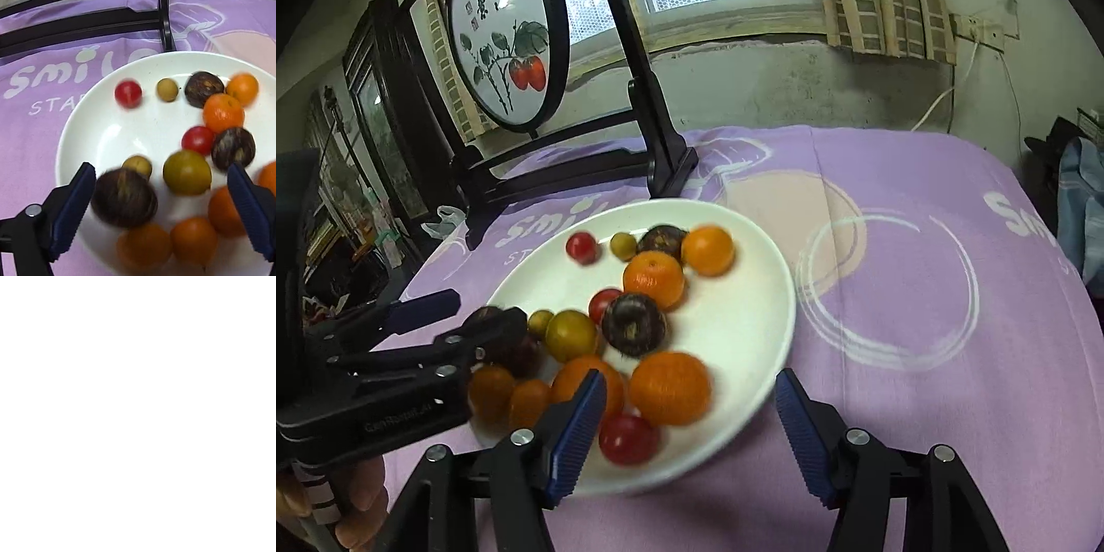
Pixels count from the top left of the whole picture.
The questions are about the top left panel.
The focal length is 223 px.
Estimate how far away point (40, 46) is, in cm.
30.9
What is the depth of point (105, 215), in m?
0.12
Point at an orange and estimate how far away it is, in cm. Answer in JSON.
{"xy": [242, 89], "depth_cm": 22.5}
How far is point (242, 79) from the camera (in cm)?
22.9
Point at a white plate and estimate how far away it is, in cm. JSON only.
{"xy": [92, 132], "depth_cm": 21.6}
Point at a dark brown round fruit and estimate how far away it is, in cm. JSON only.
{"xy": [124, 201], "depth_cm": 12.4}
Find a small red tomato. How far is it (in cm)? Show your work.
Pixel: (128, 93)
Endpoints: (128, 80), (128, 109)
Span in pixels = 109 - 80 = 29 px
Real span ≈ 3.1 cm
Depth = focal length * real span / span in pixels = 223 * 3.1 / 29 = 23.8 cm
